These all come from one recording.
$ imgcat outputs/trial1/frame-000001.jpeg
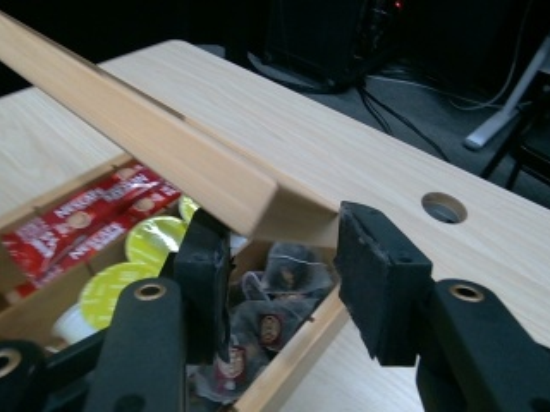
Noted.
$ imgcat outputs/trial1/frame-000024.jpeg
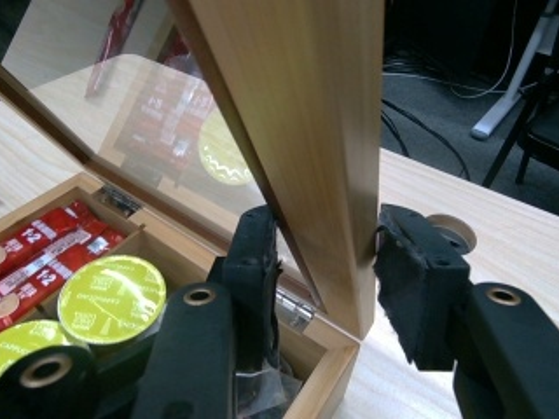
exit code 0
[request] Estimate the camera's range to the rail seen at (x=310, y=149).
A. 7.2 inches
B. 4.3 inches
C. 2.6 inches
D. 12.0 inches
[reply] C
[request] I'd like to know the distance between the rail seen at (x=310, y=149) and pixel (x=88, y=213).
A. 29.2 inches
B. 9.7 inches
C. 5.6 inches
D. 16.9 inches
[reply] B
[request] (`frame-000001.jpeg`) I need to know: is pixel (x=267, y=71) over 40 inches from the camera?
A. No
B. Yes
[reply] B
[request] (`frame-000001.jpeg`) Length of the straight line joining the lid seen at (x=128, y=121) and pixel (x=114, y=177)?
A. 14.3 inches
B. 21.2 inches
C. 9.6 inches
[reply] C
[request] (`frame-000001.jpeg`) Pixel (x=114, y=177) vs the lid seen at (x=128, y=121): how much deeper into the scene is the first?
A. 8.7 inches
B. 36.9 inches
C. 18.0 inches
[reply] A
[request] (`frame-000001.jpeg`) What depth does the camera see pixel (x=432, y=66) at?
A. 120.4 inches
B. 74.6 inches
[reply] B
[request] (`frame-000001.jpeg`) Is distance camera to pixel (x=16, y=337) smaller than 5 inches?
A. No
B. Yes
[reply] A
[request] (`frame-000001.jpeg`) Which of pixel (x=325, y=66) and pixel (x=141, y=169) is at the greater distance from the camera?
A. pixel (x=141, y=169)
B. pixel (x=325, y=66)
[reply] B
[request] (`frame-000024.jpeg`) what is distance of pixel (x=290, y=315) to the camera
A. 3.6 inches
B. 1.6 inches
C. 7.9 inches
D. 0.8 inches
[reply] C
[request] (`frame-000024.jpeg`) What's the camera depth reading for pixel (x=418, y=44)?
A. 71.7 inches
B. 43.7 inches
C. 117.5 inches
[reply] A
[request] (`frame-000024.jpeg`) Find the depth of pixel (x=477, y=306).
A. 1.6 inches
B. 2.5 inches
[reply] B
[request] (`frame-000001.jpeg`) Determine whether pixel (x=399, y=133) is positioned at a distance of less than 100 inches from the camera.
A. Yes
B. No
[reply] A
